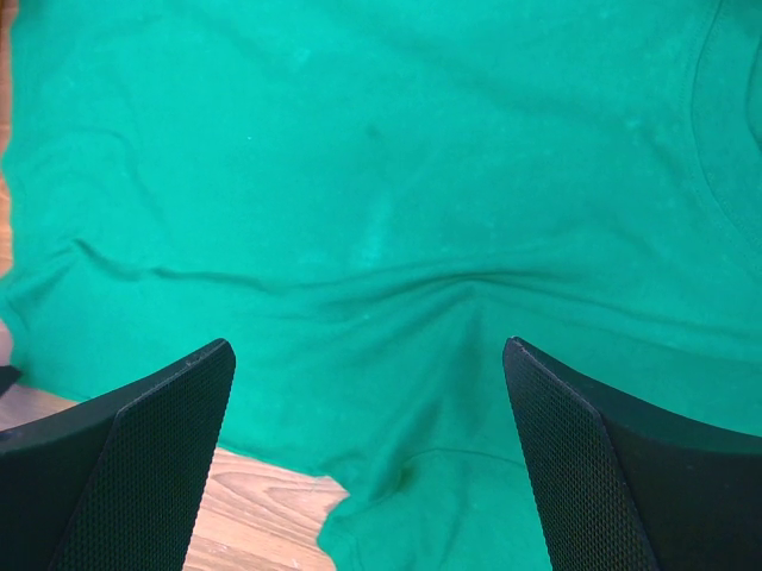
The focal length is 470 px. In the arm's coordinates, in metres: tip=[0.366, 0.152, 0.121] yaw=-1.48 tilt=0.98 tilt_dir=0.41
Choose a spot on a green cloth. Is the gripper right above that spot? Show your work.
Green cloth: at (366, 190)
Where the gripper would land: (457, 331)
Error right in the picture ≈ -0.051 m
Error up in the picture ≈ 0.079 m
Picture right, in the arm's axes = (cos(yaw), sin(yaw)) = (cos(-1.48), sin(-1.48)) = (0.091, -0.996)
Picture up, in the arm's axes = (-sin(yaw), cos(yaw)) = (0.996, 0.091)
Move = error right * picture right + error up * picture up = -0.051 * (0.091, -0.996) + 0.079 * (0.996, 0.091) = (0.074, 0.058) m
New position = tip + move = (0.366, 0.152) + (0.074, 0.058) = (0.440, 0.210) m
Distance to move = sqrt(0.074^2 + 0.058^2) = 0.094 m
Lined up (within 0.02 m)? 0.094 >= 0.02, so no
